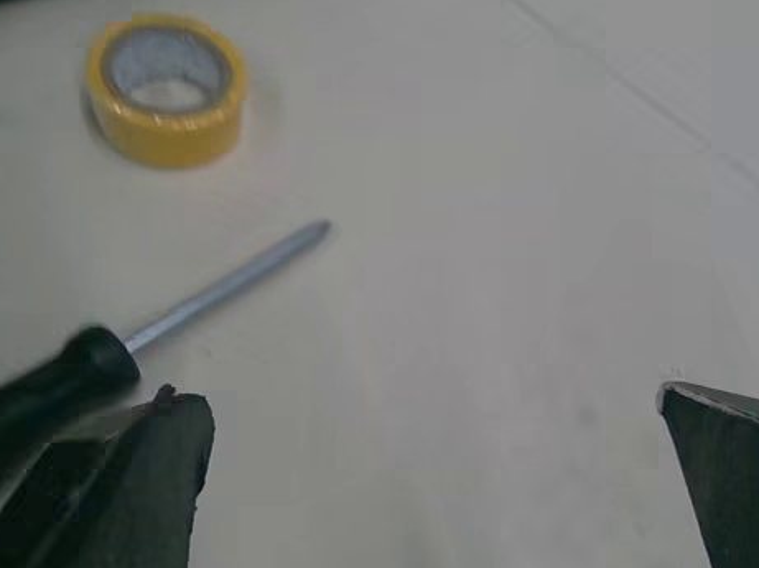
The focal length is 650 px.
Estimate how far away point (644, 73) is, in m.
0.265
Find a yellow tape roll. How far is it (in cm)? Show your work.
Pixel: (167, 78)
Edges: (89, 91), (246, 91)
Span in pixels = 246 - 89 = 157 px
Actual span: about 4.4 cm
Depth = focal length * actual span / span in pixels = 650 * 4.4 / 157 = 18.2 cm
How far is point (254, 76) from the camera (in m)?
0.212
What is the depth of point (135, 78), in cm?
19.7
